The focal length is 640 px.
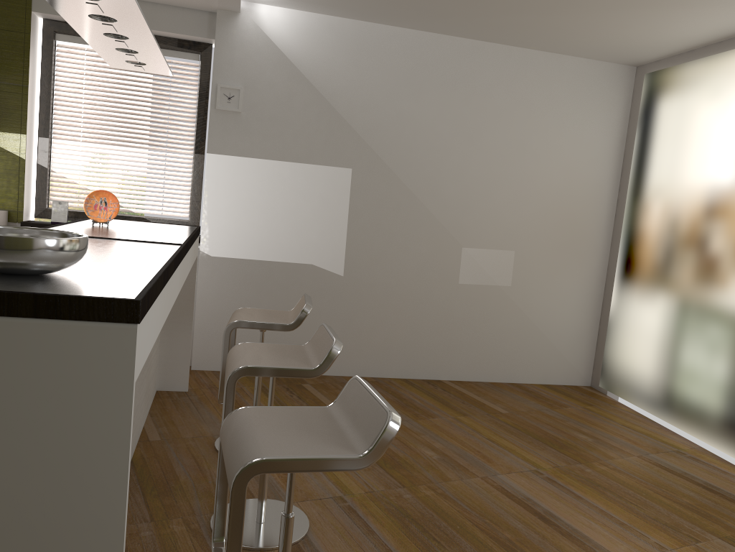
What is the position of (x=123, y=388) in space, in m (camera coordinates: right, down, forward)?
(-0.54, 0.25, 1.42)

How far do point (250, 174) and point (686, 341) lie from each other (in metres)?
3.37

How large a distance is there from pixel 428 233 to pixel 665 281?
1.81 metres

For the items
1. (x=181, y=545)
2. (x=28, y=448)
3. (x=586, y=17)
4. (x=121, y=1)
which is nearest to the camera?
(x=28, y=448)

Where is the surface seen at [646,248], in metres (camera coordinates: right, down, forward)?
(2.19, -0.22, 4.99)

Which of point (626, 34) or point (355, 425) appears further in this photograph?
point (626, 34)

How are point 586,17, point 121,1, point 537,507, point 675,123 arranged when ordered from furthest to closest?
point 675,123 > point 586,17 > point 537,507 > point 121,1

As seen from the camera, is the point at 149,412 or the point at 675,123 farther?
the point at 675,123

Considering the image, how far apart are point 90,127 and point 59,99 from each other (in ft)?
0.92

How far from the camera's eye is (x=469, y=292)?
5.27m

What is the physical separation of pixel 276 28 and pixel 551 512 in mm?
3708

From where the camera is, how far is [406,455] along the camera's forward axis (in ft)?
11.9

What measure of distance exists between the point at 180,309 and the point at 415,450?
1814 mm

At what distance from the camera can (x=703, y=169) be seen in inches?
175

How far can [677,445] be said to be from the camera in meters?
4.29

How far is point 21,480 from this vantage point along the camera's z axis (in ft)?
4.60

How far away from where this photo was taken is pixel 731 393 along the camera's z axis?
13.3 feet

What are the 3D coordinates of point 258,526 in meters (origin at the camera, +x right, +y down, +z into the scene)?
(-0.46, 1.05, 2.67)

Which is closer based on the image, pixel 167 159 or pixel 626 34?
pixel 626 34

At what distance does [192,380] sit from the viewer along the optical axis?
461 cm

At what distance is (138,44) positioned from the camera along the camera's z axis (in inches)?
110

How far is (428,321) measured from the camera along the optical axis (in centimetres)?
523

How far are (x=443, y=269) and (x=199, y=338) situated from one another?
6.60 feet
